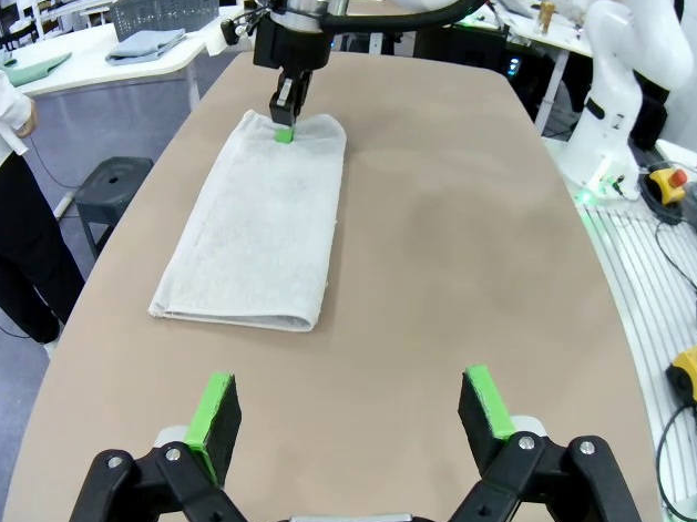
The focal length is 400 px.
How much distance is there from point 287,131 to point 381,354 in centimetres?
33.6

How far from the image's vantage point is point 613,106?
0.613 metres

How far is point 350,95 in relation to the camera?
2.180 feet

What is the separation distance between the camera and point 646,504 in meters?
0.243

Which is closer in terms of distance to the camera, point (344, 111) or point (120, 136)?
point (344, 111)

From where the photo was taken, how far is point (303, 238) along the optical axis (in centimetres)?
43.1

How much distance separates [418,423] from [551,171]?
451 millimetres

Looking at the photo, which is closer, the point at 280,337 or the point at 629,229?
the point at 280,337

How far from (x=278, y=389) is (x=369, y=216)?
228mm

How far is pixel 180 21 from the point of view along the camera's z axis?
924 millimetres

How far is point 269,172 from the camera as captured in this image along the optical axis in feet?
1.656

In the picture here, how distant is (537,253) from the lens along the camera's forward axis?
1.444 feet

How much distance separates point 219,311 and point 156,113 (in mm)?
2553

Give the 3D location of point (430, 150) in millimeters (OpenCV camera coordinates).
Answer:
(119, -161, 562)

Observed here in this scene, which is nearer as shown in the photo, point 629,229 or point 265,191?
point 265,191

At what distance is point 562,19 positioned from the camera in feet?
5.573

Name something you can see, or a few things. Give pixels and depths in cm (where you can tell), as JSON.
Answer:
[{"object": "white side table", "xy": [129, 63], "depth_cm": 80.9}, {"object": "dark mesh basket", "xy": [162, 14]}, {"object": "folded grey-blue towel", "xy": [145, 42], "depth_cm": 80.3}, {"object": "green towel", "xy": [29, 65], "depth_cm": 86.6}]

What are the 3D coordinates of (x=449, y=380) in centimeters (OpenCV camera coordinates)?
(8.8, 10.4, 33.2)
